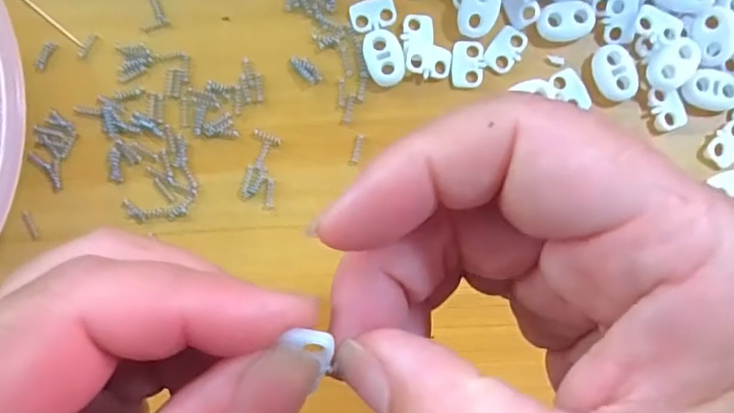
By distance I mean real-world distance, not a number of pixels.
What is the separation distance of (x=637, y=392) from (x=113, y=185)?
0.205 meters

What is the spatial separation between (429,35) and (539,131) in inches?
5.85

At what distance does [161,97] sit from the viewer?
0.749 feet

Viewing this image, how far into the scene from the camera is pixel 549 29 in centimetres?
22.2

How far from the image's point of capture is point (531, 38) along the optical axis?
8.87 inches

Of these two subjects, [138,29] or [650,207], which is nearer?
[650,207]

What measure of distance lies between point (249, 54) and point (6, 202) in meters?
0.104

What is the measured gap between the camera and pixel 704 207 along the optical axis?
0.275ft

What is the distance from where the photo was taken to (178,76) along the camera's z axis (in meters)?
0.229

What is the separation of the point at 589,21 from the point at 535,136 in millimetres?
158

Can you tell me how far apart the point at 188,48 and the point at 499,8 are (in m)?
0.125

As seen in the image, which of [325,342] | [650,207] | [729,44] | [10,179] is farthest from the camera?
[729,44]

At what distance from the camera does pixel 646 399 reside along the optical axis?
87mm

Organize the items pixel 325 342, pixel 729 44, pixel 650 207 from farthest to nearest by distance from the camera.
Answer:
pixel 729 44
pixel 325 342
pixel 650 207

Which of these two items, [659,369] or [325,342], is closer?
[659,369]

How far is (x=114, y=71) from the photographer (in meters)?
0.230

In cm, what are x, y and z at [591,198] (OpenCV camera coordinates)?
(3.4, -0.1, 8.6)

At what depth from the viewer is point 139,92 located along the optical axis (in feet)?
0.749

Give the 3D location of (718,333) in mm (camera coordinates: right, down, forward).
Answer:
(51, 18, 81)

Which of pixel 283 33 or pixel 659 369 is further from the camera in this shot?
pixel 283 33

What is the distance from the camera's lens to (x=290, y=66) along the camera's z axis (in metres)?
0.227

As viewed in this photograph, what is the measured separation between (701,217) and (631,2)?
0.167m

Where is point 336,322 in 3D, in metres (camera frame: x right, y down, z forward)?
(-0.006, 0.023, 0.113)
